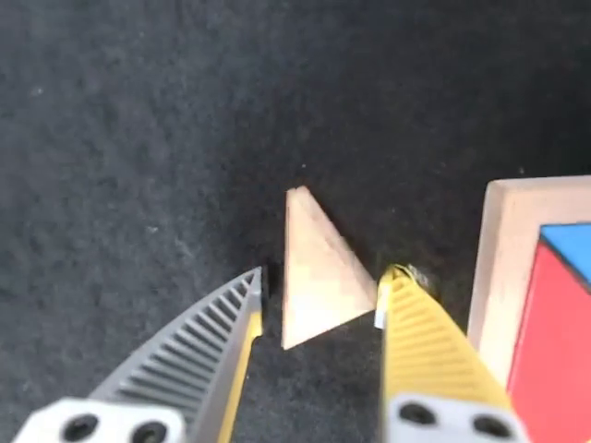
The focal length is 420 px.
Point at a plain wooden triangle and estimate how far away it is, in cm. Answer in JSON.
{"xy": [312, 273], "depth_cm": 11.2}
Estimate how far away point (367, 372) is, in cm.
12.3
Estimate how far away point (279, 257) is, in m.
0.110
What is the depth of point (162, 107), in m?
0.095
